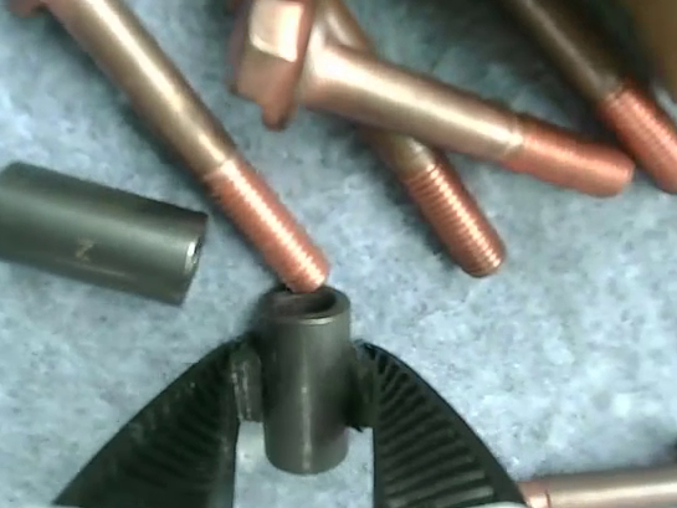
Please determine whether pixel (404, 381) is closer to the camera than pixel (384, 124). (yes/no)
No
camera to pixel (267, 374) distance pls
10.7 centimeters
Pixel (337, 408) is how far from the camera?
10.6 centimeters
Please estimate how far pixel (267, 374) lies from pixel (404, 381).
2.6 centimeters
What depth does the camera see pixel (502, 267) at?
11.5 centimeters
